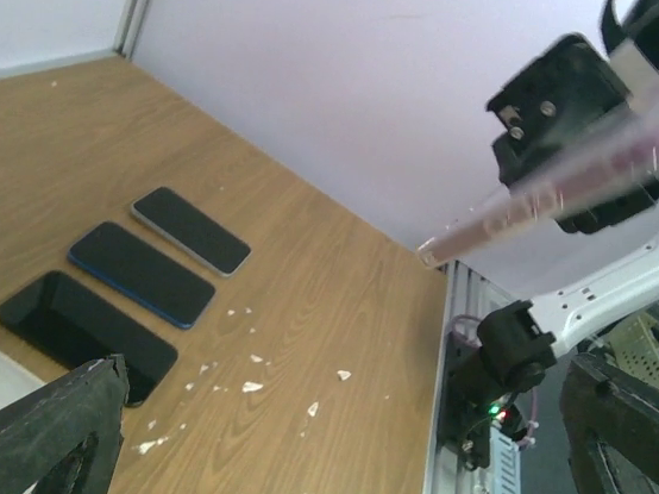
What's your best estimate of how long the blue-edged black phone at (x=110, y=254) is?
145 mm
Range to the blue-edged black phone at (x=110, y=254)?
488 mm
